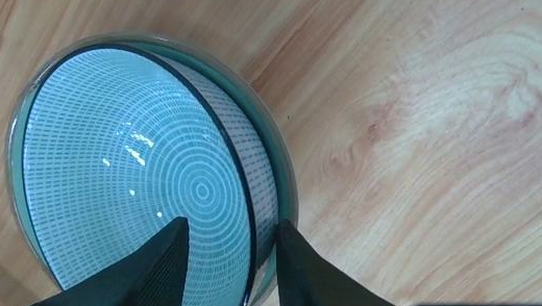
[request] Need depth of pixel (533, 121) from the camera. (Unit: centimeters)
[reply] 19.4cm
[request] what depth is pixel (245, 3) at
(Unit: centimeters)
[reply] 20.4cm
[request] Which lies at the greater depth: pixel (449, 192) or pixel (182, 274)?
[reply] Pixel (449, 192)
